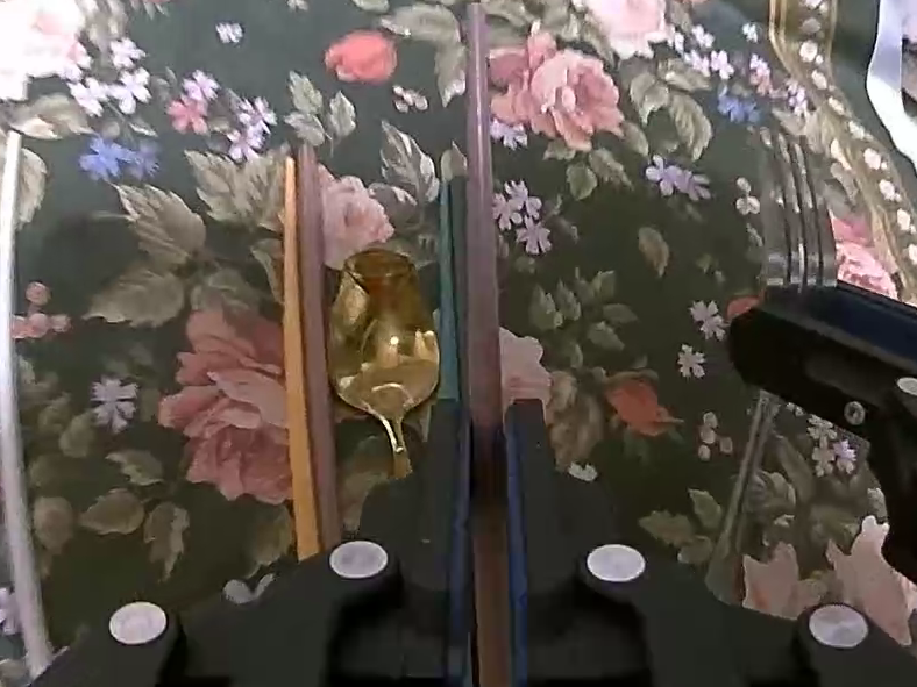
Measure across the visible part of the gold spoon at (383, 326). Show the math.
True span ≈ 5.4 cm
Endpoints: (383, 247), (383, 431)
Span in the image = 431 - 247 = 184 px
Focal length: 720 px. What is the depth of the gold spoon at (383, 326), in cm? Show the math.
Depth = focal length · true span / span in the image = 720 · 5.4 / 184 = 21.1 cm
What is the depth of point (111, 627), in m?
0.063
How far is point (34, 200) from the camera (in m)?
0.192
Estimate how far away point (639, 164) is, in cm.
27.4
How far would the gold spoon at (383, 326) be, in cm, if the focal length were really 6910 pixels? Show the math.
Depth = focal length · true span / span in the image = 6910 · 5.4 / 184 = 202.8 cm
